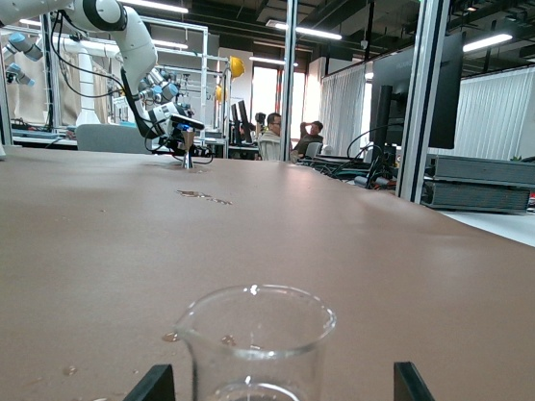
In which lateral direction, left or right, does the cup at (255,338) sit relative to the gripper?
left
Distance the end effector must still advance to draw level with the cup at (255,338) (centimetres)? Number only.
6.0
